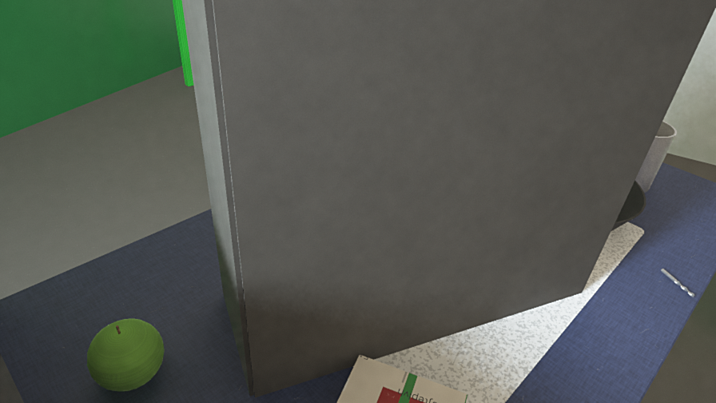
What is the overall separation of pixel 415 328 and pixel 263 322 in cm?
18.7

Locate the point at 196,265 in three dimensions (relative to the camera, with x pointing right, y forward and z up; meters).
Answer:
(-0.221, 0.662, -0.087)

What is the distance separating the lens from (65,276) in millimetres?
631

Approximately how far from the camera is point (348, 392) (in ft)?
1.625

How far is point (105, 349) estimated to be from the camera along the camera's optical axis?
18.57 inches

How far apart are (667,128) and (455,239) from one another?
0.608m

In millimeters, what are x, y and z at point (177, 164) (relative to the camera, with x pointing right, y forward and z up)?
(-885, 2383, 182)

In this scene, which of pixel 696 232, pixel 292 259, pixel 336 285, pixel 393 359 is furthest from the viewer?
pixel 696 232

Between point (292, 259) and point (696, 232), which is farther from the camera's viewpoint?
point (696, 232)

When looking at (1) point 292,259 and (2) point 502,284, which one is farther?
(2) point 502,284

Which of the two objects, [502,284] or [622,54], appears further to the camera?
[502,284]

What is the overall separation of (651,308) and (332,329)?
1.467 ft

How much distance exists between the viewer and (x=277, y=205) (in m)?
0.379

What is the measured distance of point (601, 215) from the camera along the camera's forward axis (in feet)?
1.876

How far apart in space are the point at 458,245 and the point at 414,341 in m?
0.142

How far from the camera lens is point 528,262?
56.8 cm

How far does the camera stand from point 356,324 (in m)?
0.505

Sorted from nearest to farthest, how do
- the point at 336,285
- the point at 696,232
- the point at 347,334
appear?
the point at 336,285
the point at 347,334
the point at 696,232

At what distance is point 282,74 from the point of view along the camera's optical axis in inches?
12.61

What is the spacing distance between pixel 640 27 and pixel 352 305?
364mm

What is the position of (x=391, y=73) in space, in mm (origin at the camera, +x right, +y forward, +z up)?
(25, 352, 93)

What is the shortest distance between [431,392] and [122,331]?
1.045 feet

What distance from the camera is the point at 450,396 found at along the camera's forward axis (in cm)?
49.9
